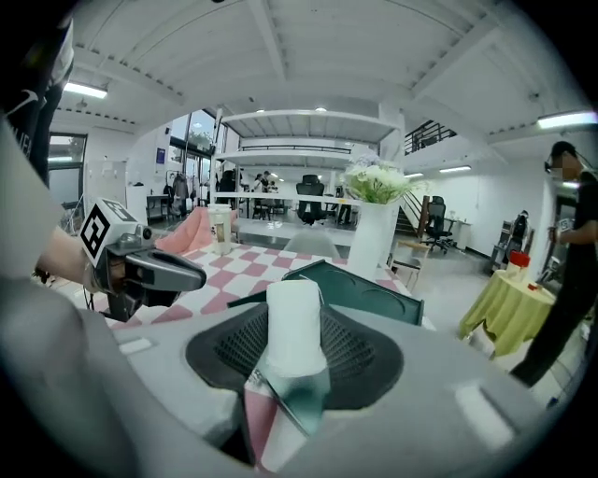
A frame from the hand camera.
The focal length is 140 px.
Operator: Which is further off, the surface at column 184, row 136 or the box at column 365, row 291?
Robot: The surface at column 184, row 136
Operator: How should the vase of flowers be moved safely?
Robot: Grip its body firmly and keep it upright.
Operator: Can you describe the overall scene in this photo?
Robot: A gripper's wide-angle camera looks across a table with a checkered cloth, with a green tray-like object and flowers in a white vase on it. Behind it is a bright, white, high-ceilinged room with shelving, office chairs and stairs. A person in dark clothes stands at the right, and another gripper is visible at the left.
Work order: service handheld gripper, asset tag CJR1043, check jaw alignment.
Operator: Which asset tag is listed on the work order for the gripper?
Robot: The asset tag listed is CJR1043.
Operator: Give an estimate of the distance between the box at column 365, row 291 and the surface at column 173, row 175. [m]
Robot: 5.59 m
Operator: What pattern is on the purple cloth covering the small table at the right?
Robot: The cloth on that table is yellow-green rather than purple, and it looks plain.
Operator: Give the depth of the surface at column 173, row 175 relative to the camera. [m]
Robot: 3.46 m
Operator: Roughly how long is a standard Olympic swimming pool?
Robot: 50 metres
